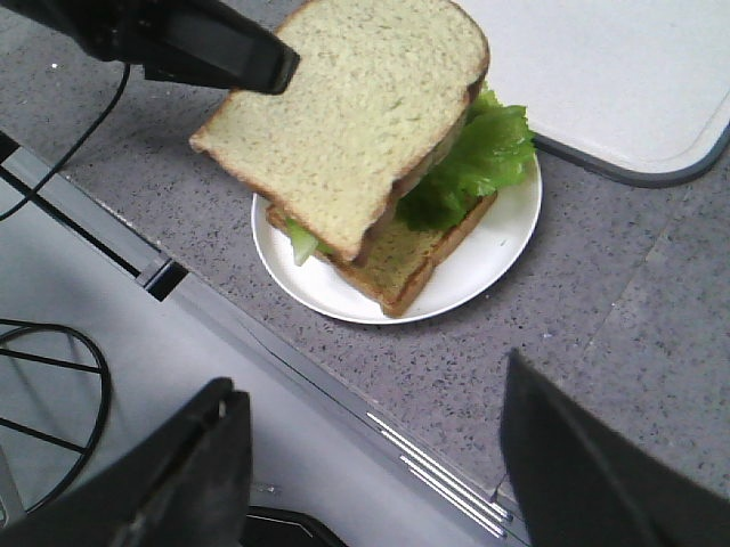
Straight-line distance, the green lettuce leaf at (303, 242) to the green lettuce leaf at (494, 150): 0.12 m.
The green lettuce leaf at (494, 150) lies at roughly 0.33 m from the camera.
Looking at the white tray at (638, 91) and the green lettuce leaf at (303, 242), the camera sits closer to the green lettuce leaf.
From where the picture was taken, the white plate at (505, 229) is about 0.34 m away.
